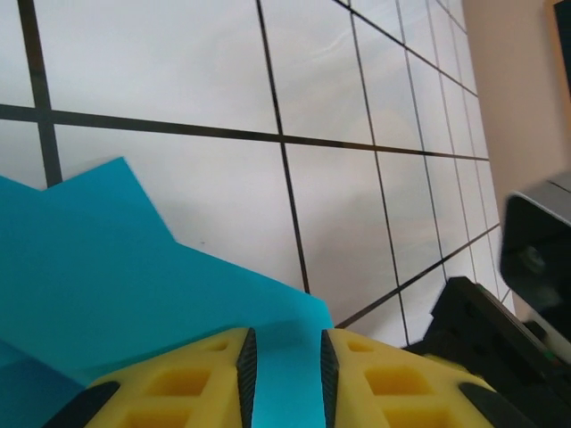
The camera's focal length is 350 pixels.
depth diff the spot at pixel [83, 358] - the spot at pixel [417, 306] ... -19 centimetres
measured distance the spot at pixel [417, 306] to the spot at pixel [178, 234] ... 21 centimetres
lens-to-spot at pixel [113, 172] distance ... 11 centimetres
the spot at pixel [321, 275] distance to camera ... 18 centimetres
